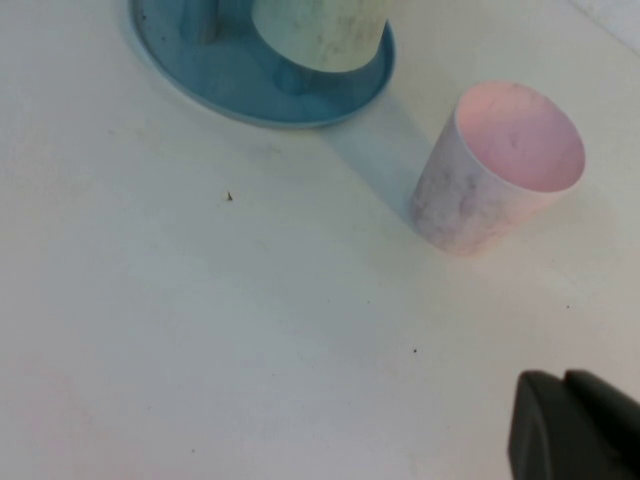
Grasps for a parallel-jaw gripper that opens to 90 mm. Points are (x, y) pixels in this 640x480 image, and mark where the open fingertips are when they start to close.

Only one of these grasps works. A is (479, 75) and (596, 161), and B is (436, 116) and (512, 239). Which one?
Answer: B

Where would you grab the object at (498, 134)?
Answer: [[431, 122], [557, 218]]

